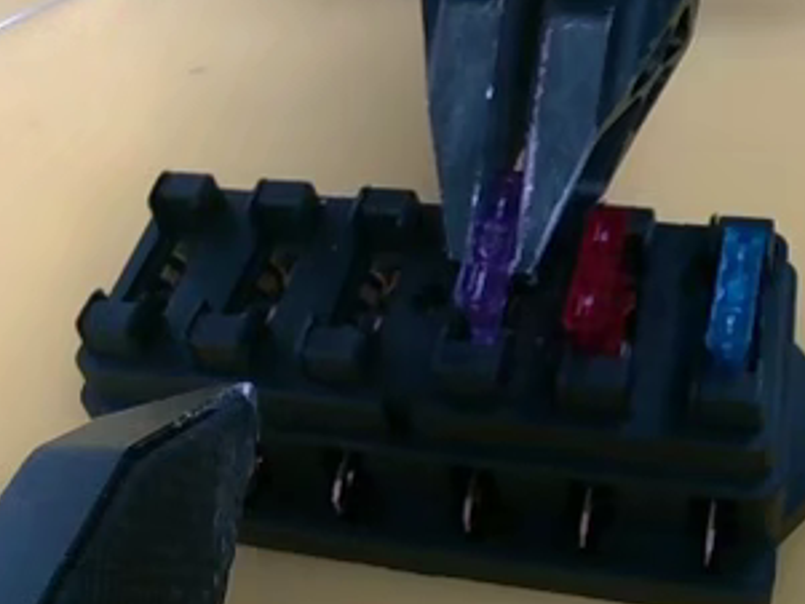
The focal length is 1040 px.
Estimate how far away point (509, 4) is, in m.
0.126
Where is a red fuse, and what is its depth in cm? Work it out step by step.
Pixel: (603, 265)
Opposite edges: (587, 354), (623, 208)
Span in pixels = √((623 − 587)² + (354 − 208)²) = 150 px
Real span ≈ 1.9 cm
Distance from the camera = focal length × real span ÷ span in pixels = 1040 × 1.9 ÷ 150 = 13.2 cm
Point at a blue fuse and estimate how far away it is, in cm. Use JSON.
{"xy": [739, 281], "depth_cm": 12.1}
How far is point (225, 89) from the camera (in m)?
0.202
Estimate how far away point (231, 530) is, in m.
0.096
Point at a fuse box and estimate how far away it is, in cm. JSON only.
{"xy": [458, 396], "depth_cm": 12.4}
